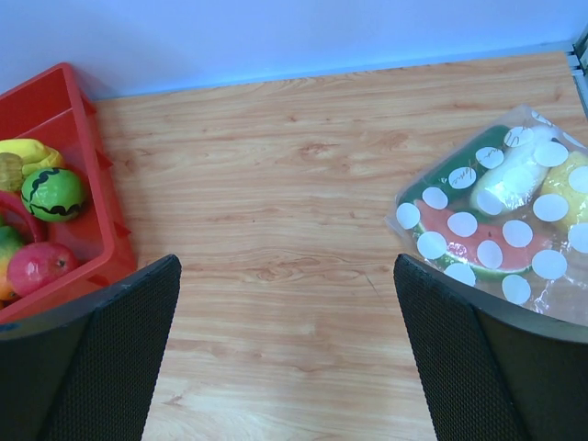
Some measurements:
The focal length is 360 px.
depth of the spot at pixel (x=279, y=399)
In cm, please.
The camera is 39.1 cm from the spot at pixel (x=279, y=399).
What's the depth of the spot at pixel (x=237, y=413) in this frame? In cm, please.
The camera is 39.3 cm from the spot at pixel (x=237, y=413).
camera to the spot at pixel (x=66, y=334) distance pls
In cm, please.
It's about 7.6 cm away.
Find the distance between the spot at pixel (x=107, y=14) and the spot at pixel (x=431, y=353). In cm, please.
Roughly 65.2 cm.
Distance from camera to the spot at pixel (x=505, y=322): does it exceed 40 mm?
yes
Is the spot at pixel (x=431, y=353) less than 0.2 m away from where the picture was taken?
yes
